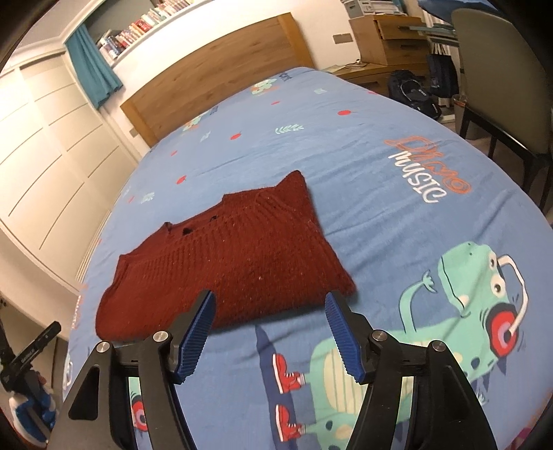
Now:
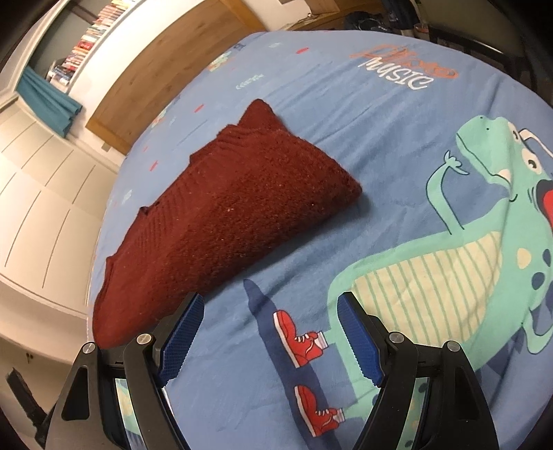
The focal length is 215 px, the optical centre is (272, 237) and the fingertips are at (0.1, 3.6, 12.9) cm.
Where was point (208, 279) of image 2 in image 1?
[230, 320]
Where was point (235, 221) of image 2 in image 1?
[262, 288]
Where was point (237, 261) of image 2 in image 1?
[257, 315]
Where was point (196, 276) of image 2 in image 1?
[221, 316]
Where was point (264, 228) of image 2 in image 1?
[282, 300]
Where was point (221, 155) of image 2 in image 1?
[256, 218]
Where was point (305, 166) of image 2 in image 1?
[322, 266]
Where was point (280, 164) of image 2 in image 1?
[305, 256]
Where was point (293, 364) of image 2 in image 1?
[279, 390]
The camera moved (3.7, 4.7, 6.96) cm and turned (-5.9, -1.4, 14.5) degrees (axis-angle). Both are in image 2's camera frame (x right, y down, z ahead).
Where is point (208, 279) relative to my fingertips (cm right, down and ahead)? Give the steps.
Same point in image 1: (230, 320)
Lens distortion: small
Corrected for the turn = (230, 320) rotated by (5.9, 1.4, -14.5) degrees = (255, 302)
Shift in x = 255 - 208 = 47 px
Pixels from centre = 255 - 272 = -17 px
Depth = (focal length · move right - pixels from centre · move ahead) / shift = (215 · 3.7 - (-17) · 6.96) / 47 = (795.5 - (-118.32)) / 47 = 913.82 / 47 = 19.4 cm
Right of the camera ≈ -6.1 cm
Down from the camera ≈ 4.0 cm
Offset = (right, down, depth) - fingertips = (-6.1, 4.0, 19.4) - (0.1, 3.6, 12.9) = (-6.2, 0.4, 6.5) cm
Between the fingers? no
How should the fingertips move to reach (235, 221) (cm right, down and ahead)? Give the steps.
Same point in image 1: (262, 288)
Lens distortion: small
Corrected for the turn = (262, 288) rotated by (5.9, 1.4, -14.5) degrees = (277, 266)
Shift in y = 266 - 221 = 45 px
Pixels from centre = 266 - 237 = 29 px
Depth = (focal length · move down - pixels from centre · move ahead) / shift = (215 · 4.7 - 29 · 6.96) / 45 = (1010.5 - 201.84) / 45 = 808.66 / 45 = 18.0 cm
Right of the camera = (x - centre x) · depth / focal length = (235 - 272) · 18.0 / 215 = -3.1 cm
Down from the camera = (y - centre y) · depth / focal length = (221 - 237) · 18.0 / 215 = -1.3 cm
Offset = (right, down, depth) - fingertips = (-3.1, -1.3, 18.0) - (0.1, 3.6, 12.9) = (-3.2, -4.9, 5.1) cm
Between the fingers? no
